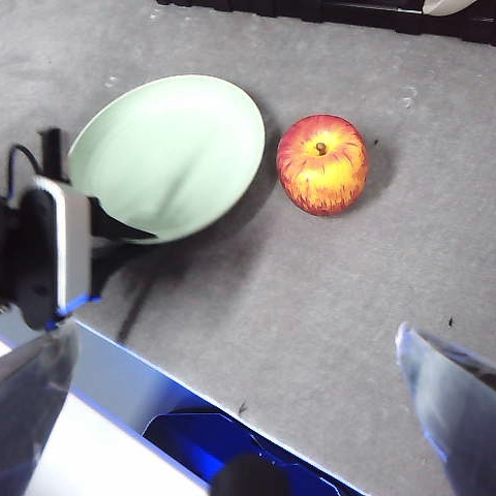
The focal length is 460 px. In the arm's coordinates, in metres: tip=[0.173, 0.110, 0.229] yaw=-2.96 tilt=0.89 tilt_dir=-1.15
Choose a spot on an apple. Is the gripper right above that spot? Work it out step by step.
Apple: pixel (321, 162)
Where the gripper would land: (326, 429)
Offset right in the picture ≈ 0.017 m
Offset up in the picture ≈ 0.174 m
Picture right, in the arm's axes = (cos(yaw), sin(yaw)) = (cos(-2.96), sin(-2.96)) = (-0.984, -0.181)
Picture up, in the arm's axes = (-sin(yaw), cos(yaw)) = (0.181, -0.984)
Move = offset right * picture right + offset up * picture up = 0.017 * (-0.984, -0.181) + 0.174 * (0.181, -0.984) = (0.015, -0.174) m
Target = tip + move = (0.173, 0.110) + (0.015, -0.174) = (0.188, -0.064) m
Distance to move = sqrt(0.015^2 + (-0.174)^2) = 0.175 m
Lined up (within 0.02 m)? 0.175 >= 0.02, so no
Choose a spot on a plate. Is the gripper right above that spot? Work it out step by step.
Plate: pixel (175, 150)
Where the gripper would land: (326, 429)
Offset right in the picture ≈ -0.132 m
Offset up in the picture ≈ 0.265 m
Picture right, in the arm's axes = (cos(yaw), sin(yaw)) = (cos(-2.96), sin(-2.96)) = (-0.984, -0.181)
Picture up, in the arm's axes = (-sin(yaw), cos(yaw)) = (0.181, -0.984)
Move = offset right * picture right + offset up * picture up = -0.132 * (-0.984, -0.181) + 0.265 * (0.181, -0.984) = (0.178, -0.237) m
Target = tip + move = (0.173, 0.110) + (0.178, -0.237) = (0.351, -0.127) m
Distance to move = sqrt(0.178^2 + (-0.237)^2) = 0.296 m
Lined up (within 0.02 m)? 0.296 >= 0.02, so no
